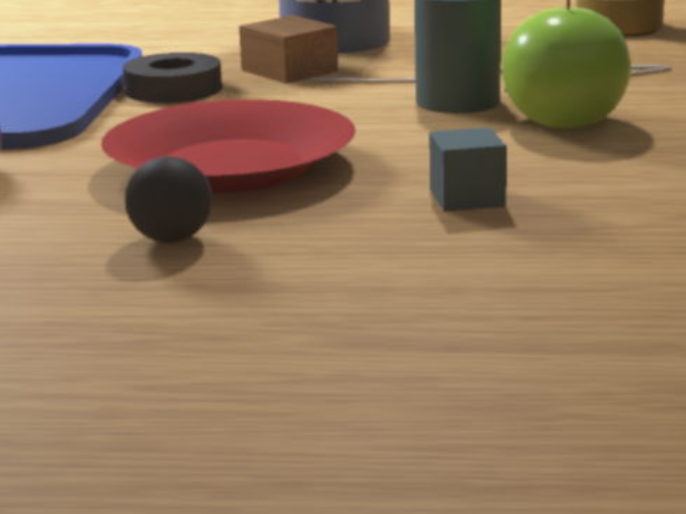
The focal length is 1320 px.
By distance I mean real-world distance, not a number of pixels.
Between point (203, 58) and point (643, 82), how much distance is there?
1.013 ft

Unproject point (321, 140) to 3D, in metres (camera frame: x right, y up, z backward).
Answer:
(-0.012, 0.068, -0.770)

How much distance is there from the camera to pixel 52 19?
3.787ft

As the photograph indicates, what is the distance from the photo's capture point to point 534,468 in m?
0.45

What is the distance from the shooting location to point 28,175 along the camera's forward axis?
0.76m

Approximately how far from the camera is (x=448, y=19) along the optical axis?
2.713 ft

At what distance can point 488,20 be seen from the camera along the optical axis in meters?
0.83

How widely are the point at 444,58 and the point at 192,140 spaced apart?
17.1 centimetres

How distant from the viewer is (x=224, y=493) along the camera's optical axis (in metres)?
0.45

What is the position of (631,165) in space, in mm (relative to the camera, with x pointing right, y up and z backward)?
(165, 52, -745)

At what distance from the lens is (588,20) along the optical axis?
0.78 meters

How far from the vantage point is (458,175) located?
0.68 meters
